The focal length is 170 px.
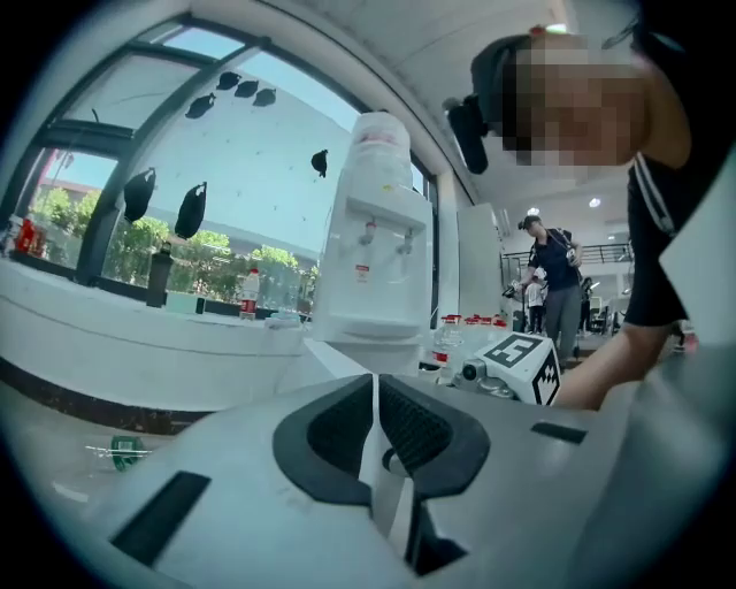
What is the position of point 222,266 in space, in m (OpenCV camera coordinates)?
(-0.704, -0.124, 0.671)

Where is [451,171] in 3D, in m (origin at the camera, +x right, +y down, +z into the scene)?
(1.145, -1.727, 2.061)

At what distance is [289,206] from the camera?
897 mm

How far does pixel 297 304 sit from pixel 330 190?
2.650ft

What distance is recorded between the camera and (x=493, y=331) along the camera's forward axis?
3.164 ft

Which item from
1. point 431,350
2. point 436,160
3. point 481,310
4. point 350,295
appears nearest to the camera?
point 350,295

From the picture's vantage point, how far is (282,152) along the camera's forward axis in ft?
2.746

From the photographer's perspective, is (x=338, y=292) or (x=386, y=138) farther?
(x=386, y=138)

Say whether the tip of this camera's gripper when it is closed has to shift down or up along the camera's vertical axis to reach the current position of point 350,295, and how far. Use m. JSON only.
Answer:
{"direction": "up", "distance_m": 0.047}

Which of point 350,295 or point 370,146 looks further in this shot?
point 370,146

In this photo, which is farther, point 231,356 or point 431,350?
point 431,350

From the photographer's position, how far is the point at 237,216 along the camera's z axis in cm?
70.8

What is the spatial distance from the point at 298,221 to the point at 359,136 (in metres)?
0.591

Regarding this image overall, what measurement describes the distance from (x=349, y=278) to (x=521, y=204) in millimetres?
3750

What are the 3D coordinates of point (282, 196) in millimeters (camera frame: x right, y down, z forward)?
(-514, -559, 866)

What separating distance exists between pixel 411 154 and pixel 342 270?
7.698 feet

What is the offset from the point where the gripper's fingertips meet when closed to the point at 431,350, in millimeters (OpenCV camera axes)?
(429, 364, 1070)

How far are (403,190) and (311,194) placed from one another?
78.8 centimetres

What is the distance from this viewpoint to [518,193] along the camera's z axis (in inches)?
90.87

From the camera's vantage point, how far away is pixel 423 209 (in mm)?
480

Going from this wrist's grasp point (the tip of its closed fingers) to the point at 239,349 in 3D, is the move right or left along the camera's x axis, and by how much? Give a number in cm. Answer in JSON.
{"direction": "left", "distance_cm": 41.4}

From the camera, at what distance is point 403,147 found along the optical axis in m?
0.548

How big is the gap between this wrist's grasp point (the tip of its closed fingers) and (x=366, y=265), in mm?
348

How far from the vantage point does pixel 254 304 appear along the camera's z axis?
653 millimetres

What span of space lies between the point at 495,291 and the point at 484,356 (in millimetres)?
1702

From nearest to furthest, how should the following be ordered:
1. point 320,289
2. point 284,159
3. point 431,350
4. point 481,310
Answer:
point 320,289 → point 284,159 → point 431,350 → point 481,310

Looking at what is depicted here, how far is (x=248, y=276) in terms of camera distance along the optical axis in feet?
2.153
